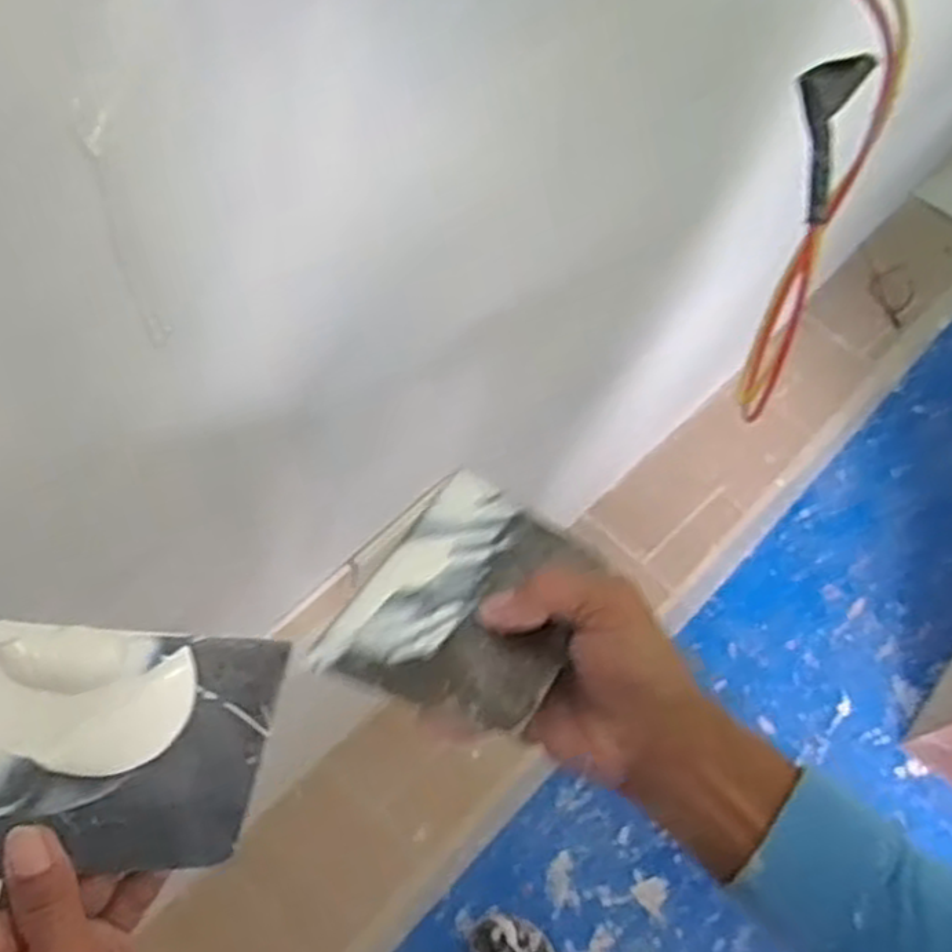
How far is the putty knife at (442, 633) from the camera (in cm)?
44.6
